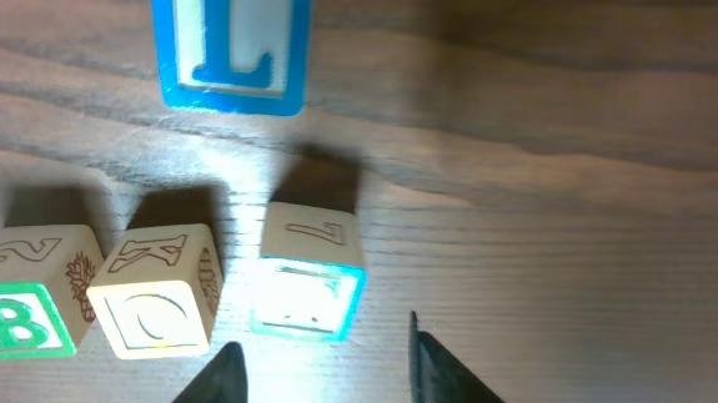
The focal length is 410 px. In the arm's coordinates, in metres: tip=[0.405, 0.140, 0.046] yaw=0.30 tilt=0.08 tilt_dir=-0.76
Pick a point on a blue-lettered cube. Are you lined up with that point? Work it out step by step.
Blue-lettered cube: at (312, 276)
Going straight down, the gripper lands at: (314, 304)
Error right in the image ≈ 0.000 m
Error up in the image ≈ 0.009 m
Image right, in the arm's axes = (cos(yaw), sin(yaw)) = (cos(0.30), sin(0.30)) = (0.955, 0.296)
Image up, in the arm's axes = (-sin(yaw), cos(yaw)) = (-0.296, 0.955)
Move = error right × image right + error up × image up = 0.000 × (0.955, 0.296) + 0.009 × (-0.296, 0.955) = (-0.003, 0.009) m
Goal = tip + move = (0.405, 0.140) + (-0.003, 0.009) = (0.402, 0.149) m
Length of the move = √((-0.003)² + 0.009²) = 0.009 m
Lined up (within 0.02 m)? 0.009 < 0.02, so yes
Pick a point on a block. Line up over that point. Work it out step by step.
Block: at (13, 295)
Going straight down, the gripper lands at: (314, 304)
Error right in the image ≈ -0.084 m
Error up in the image ≈ 0.004 m
Image right, in the arm's axes = (cos(yaw), sin(yaw)) = (cos(0.30), sin(0.30)) = (0.955, 0.296)
Image up, in the arm's axes = (-sin(yaw), cos(yaw)) = (-0.296, 0.955)
Move = error right × image right + error up × image up = -0.084 × (0.955, 0.296) + 0.004 × (-0.296, 0.955) = (-0.081, -0.021) m
Goal = tip + move = (0.405, 0.140) + (-0.081, -0.021) = (0.324, 0.119) m
Length of the move = √((-0.081)² + (-0.021)²) = 0.084 m
Lined up before the move (within 0.02 m)? 0.084 ≥ 0.02, so no
